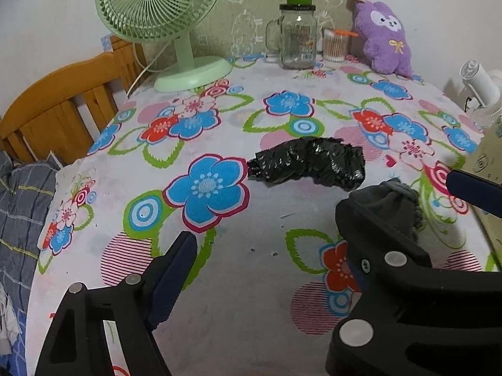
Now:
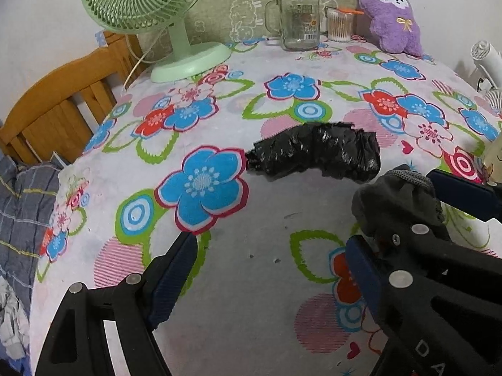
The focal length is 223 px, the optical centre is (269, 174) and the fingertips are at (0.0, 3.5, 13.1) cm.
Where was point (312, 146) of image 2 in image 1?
[307, 157]
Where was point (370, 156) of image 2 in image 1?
[356, 167]
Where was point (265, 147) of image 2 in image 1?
[266, 157]
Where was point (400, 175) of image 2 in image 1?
[388, 185]
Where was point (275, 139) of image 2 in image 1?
[274, 150]
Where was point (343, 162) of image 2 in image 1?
[332, 171]
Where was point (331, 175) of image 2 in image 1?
[322, 183]
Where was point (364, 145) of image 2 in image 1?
[351, 158]
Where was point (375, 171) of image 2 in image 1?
[360, 180]
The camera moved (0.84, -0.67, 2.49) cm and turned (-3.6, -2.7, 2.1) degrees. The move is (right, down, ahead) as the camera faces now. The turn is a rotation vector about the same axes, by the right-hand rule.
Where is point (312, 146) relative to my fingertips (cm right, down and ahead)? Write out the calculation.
Match in image 1: (307, 157)
Lens distortion: small
Corrected for the turn = (307, 157) rotated by (3.6, 2.7, -2.1) degrees = (317, 141)
Shift in x = 317 - 312 = 5 px, too small to triangulate
Depth by eye ≈ 15.3 cm
Right of the camera = (x - centre x) · depth / focal length = (312 - 269) · 15.3 / 223 = 3.0 cm
Down from the camera = (y - centre y) · depth / focal length = (146 - 174) · 15.3 / 223 = -1.9 cm
Offset = (right, down, depth) - fingertips = (3.0, -1.9, 15.3) - (0.0, 3.5, 13.1) = (3.0, -5.4, 2.2) cm
If I closed now, would that point be between the fingertips? no
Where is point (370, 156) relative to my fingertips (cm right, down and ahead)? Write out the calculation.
Match in image 1: (356, 167)
Lens distortion: small
Corrected for the turn = (356, 167) rotated by (3.6, 2.7, -2.1) degrees = (368, 149)
Shift in y = 149 - 156 = -7 px, too small to triangulate
Depth by eye ≈ 15.1 cm
Right of the camera ≈ 7.3 cm
Down from the camera ≈ -1.4 cm
Offset = (right, down, depth) - fingertips = (7.3, -1.4, 15.1) - (0.0, 3.5, 13.1) = (7.3, -4.9, 2.0) cm
If I closed now, would that point be between the fingertips? no
